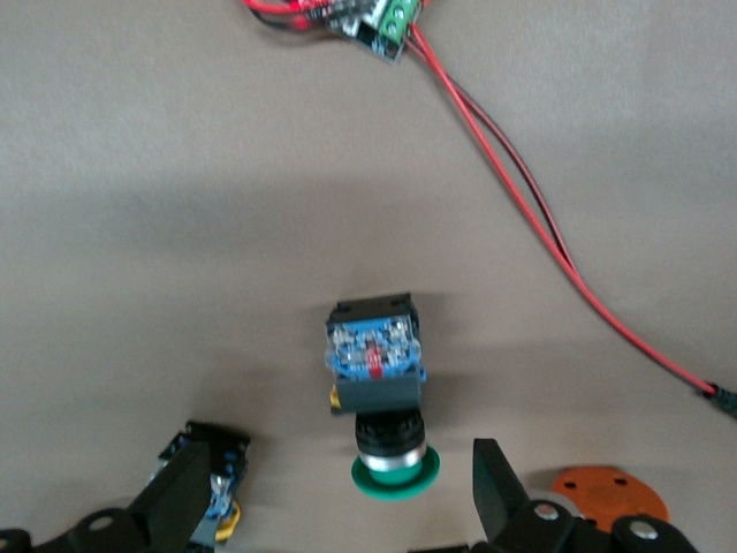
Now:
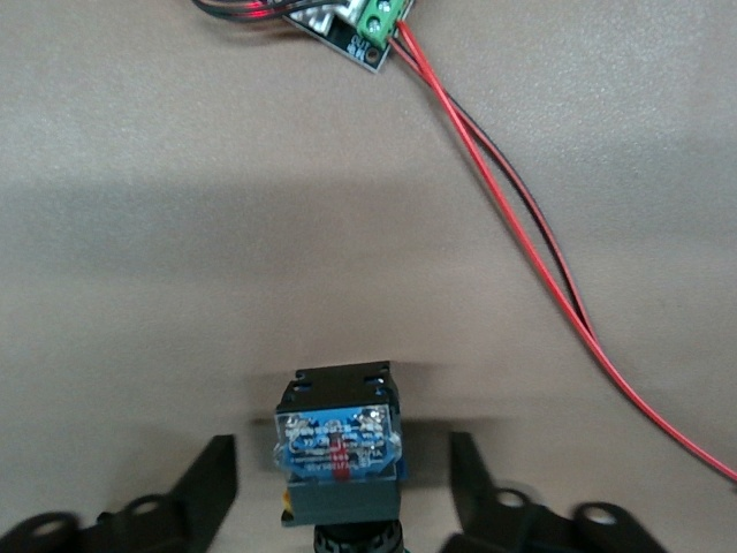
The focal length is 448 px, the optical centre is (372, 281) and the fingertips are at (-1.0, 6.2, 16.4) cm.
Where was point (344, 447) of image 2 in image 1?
[377, 350]
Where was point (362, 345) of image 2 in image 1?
[388, 280]
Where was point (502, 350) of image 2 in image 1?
[500, 282]
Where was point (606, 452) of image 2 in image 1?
[588, 364]
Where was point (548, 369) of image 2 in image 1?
[538, 296]
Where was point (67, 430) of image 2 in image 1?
[159, 354]
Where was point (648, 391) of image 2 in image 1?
[619, 311]
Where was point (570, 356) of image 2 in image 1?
[555, 285]
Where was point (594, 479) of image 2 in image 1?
[580, 387]
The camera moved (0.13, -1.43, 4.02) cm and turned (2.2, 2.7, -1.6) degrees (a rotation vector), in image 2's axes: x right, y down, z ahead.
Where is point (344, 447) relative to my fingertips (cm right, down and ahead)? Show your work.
Match in image 1: (377, 350)
Lens distortion: small
Corrected for the turn = (377, 350) rotated by (-2.2, -2.7, 1.6) degrees = (354, 368)
Disparity in y = 368 − 447 = -79 px
Pixels from centre = 368 − 281 = 87 px
Depth = (focal length × move down − pixels from centre × move ahead) ÷ disparity = (448 × (-1.43) − 87 × 4.02) ÷ (-79) = (-640.64 − 349.74) ÷ (-79) = -990.38 ÷ (-79) = 12.5 cm
Right of the camera = (x − centre x) × depth ÷ focal length = (344 − 372) × 12.5 ÷ 448 = -0.8 cm
Down from the camera = (y − centre y) × depth ÷ focal length = (447 − 281) × 12.5 ÷ 448 = 4.6 cm
From the fingertips = (right, down, depth) − fingertips = (-0.8, 4.6, 12.5) − (-1.0, 6.2, 16.4) = (0.2, -1.6, -3.9) cm
Between the fingers? no
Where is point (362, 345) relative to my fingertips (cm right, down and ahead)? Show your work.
Match in image 1: (388, 280)
Lens distortion: small
Corrected for the turn = (388, 280) rotated by (-2.2, -2.7, 1.6) degrees = (367, 297)
Disparity in y = 297 − 345 = -48 px
Pixels from centre = 297 − 281 = 16 px
Depth = (focal length × move down − pixels from centre × move ahead) ÷ disparity = (448 × (-1.43) − 16 × 4.02) ÷ (-48) = (-640.64 − 64.32) ÷ (-48) = -704.96 ÷ (-48) = 14.7 cm
Right of the camera = (x − centre x) × depth ÷ focal length = (362 − 372) × 14.7 ÷ 448 = -0.3 cm
Down from the camera = (y − centre y) × depth ÷ focal length = (345 − 281) × 14.7 ÷ 448 = 2.1 cm
From the fingertips = (right, down, depth) − fingertips = (-0.3, 2.1, 14.7) − (-1.0, 6.2, 16.4) = (0.7, -4.1, -1.7) cm
Between the fingers? no
